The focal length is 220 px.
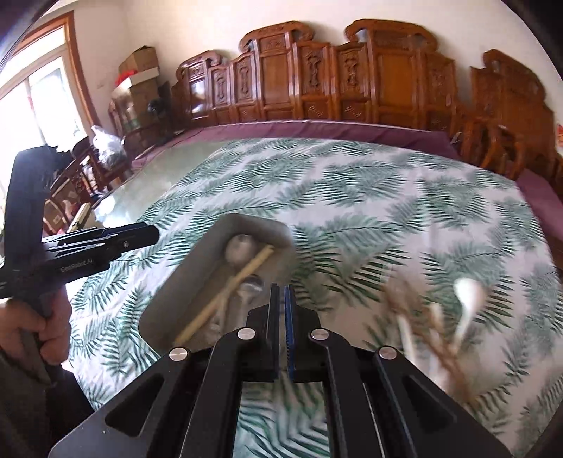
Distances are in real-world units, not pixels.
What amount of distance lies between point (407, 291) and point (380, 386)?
0.215m

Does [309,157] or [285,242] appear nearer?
[285,242]

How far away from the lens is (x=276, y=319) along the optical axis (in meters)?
0.094

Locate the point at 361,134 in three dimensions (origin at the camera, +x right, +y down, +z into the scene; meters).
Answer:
(0.376, -0.479, 0.869)

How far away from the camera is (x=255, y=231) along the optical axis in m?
0.310

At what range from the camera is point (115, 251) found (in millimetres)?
137

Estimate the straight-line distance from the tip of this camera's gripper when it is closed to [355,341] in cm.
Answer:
13.3

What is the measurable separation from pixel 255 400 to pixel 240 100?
1585 mm

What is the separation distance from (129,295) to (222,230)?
206 millimetres

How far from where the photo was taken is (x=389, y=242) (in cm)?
28.9

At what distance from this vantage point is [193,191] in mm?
497

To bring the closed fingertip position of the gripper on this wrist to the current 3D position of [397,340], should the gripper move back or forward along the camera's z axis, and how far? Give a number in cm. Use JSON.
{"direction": "forward", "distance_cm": 6.3}

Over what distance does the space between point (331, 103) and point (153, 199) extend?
41.38 inches

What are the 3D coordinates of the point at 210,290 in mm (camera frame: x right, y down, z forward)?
(-96, 72, 284)

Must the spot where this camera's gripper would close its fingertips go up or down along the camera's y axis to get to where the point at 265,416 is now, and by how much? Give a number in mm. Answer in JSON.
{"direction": "down", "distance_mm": 141}

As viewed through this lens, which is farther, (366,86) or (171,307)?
(366,86)

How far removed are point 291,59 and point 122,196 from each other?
3.852 ft

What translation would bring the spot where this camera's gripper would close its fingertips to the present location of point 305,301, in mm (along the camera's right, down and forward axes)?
(29, 39, 123)

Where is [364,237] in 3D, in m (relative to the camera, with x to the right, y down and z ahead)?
(0.125, 0.000, 0.304)

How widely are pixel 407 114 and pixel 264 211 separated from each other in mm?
1045

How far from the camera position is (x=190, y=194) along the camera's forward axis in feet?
1.602

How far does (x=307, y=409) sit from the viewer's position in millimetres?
162

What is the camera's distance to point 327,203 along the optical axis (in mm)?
374

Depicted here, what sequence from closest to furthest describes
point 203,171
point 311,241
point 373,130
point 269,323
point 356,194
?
point 269,323 → point 311,241 → point 356,194 → point 203,171 → point 373,130

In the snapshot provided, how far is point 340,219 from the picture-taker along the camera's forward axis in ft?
1.115

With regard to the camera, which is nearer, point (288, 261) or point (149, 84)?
point (288, 261)

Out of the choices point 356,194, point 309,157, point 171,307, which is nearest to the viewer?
point 171,307
